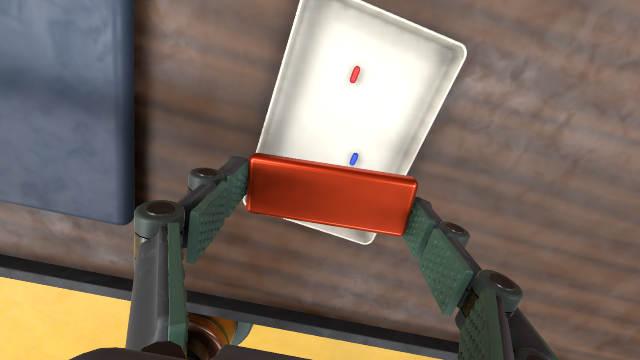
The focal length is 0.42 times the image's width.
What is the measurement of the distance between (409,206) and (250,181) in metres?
0.094

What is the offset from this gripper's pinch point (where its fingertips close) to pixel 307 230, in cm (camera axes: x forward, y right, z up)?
(24.5, -2.3, -5.9)

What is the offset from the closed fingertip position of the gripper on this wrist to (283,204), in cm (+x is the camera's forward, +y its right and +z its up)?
(0.1, -2.7, 0.0)

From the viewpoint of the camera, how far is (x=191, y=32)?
323 mm

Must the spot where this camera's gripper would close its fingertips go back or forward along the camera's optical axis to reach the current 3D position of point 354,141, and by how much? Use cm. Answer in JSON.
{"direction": "forward", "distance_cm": 19.2}

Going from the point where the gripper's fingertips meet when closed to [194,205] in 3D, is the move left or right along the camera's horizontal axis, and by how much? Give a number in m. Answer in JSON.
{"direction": "left", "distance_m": 0.056}

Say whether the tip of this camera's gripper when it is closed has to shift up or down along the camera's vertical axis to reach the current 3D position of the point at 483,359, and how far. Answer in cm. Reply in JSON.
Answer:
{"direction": "down", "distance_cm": 3.6}

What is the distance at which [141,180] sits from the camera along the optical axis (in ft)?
1.280

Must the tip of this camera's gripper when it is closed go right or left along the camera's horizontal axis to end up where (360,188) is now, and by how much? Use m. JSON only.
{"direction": "right", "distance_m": 0.019}

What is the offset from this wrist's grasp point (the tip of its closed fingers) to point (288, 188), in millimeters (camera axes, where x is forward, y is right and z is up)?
(-3, -23, 9)

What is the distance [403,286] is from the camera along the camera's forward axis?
1.473ft

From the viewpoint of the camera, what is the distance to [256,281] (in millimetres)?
450

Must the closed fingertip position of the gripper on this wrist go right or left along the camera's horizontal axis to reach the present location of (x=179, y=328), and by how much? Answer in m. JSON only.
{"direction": "left", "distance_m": 0.036}

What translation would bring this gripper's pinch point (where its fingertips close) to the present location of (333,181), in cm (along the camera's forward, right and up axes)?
(-0.7, 0.3, 1.4)

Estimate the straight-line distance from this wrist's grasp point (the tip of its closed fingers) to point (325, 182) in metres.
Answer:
0.014

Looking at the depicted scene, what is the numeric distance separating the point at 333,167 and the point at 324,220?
33 millimetres

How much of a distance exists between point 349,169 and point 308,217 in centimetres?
3.8

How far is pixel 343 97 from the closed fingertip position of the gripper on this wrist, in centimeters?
20.8

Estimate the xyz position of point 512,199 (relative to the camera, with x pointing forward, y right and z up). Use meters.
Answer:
(0.391, 0.266, -0.027)

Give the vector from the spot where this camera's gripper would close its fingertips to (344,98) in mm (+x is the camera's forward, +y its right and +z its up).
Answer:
(173, 25, 113)
